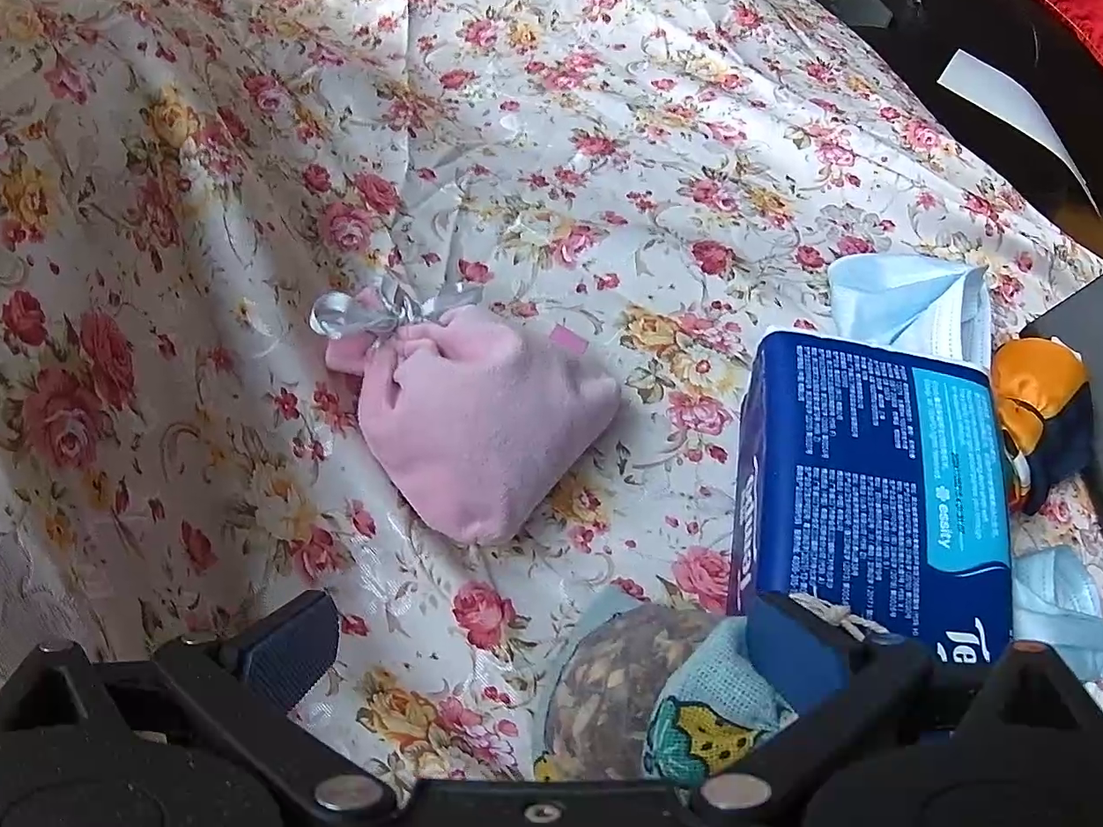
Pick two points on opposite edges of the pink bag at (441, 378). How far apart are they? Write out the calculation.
Physical size: about 10.2 cm
Edge pixels: (343, 294), (558, 478)
Size in pixels = sqrt((558 - 343)^2 + (478 - 294)^2) = 283 px
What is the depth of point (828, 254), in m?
0.30
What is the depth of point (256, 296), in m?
0.22
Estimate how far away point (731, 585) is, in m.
0.21
